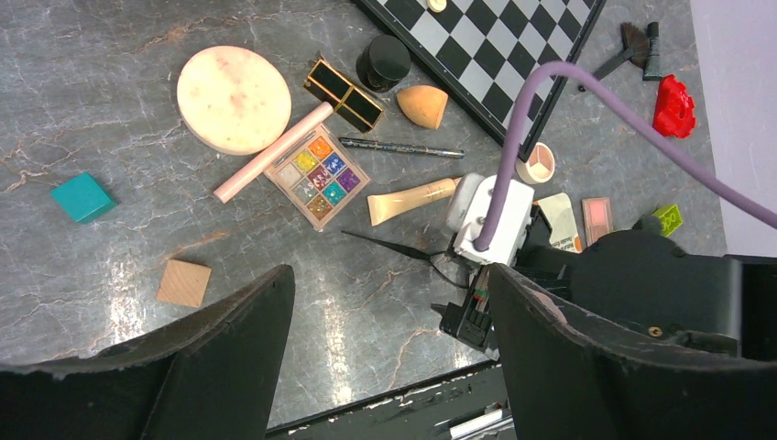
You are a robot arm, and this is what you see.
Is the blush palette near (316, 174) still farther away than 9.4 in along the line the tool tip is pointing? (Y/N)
N
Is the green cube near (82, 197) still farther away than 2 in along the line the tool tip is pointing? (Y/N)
Y
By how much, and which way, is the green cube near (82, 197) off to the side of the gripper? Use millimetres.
left by 208 mm
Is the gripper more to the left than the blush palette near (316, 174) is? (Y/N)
N
